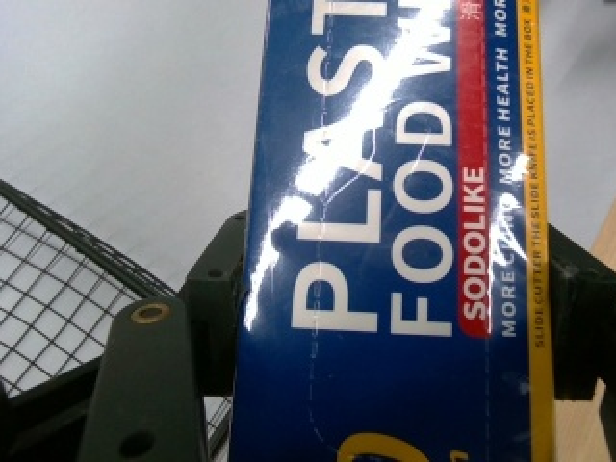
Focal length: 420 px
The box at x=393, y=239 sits 7.6 cm from the camera.
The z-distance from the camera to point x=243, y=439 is 7.3 cm.
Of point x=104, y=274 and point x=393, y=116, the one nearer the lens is point x=393, y=116.
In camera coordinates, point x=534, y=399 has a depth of 6.7 cm.
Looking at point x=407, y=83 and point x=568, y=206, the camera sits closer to point x=407, y=83.
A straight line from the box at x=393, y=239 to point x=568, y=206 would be 22.1 cm long.
